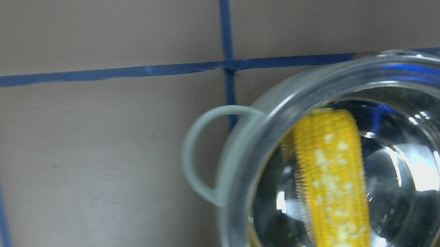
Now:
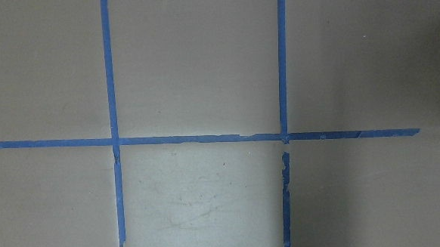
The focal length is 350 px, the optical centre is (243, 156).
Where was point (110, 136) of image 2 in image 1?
out of view
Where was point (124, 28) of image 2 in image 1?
out of view
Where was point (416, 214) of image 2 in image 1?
out of view
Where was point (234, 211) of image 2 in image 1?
out of view
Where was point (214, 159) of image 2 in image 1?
out of view
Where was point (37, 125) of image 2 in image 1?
out of view
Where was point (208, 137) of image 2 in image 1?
out of view
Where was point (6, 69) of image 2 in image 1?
out of view
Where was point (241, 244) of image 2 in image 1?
out of view
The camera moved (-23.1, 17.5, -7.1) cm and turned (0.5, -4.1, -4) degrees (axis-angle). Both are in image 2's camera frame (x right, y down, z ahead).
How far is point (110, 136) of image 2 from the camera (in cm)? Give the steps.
Same point in image 1: out of view, so can't triangulate
Depth by eye ≈ 48.8 cm
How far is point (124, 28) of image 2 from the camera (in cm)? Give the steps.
Same point in image 1: out of view, so can't triangulate
Depth by eye ≈ 46.8 cm
